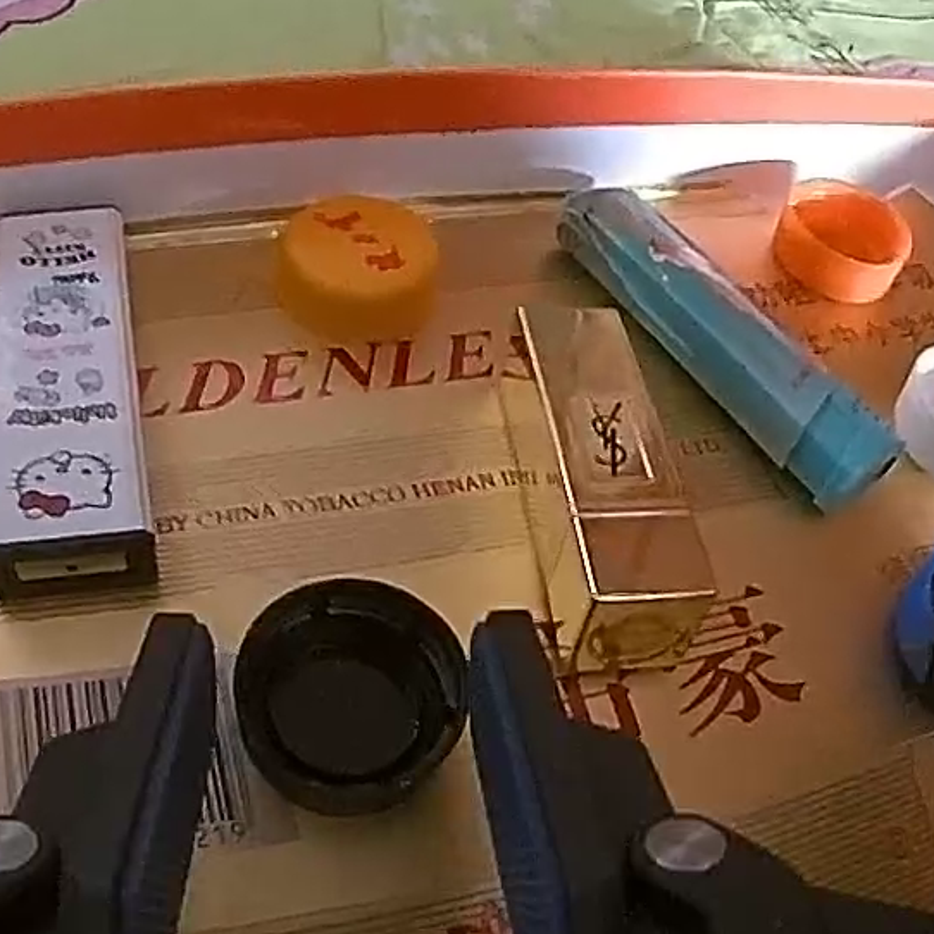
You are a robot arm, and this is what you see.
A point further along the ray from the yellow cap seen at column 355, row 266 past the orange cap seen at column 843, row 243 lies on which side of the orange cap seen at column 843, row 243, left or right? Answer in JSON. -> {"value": "right"}
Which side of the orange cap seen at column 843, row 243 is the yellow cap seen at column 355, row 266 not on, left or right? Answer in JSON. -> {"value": "right"}
